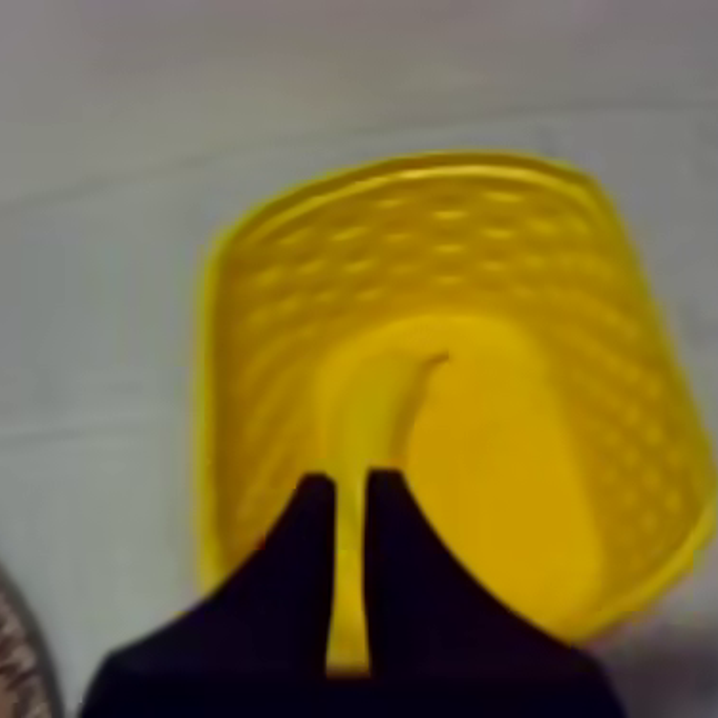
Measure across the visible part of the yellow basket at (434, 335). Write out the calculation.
True size ~ 17.5 cm
Edge pixels: (200, 437), (679, 373)
Apparent size = sqrt((679 - 200)**2 + (437 - 373)**2) = 483 px
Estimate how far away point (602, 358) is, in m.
0.320
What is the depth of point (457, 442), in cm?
35.8
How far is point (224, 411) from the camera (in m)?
0.274
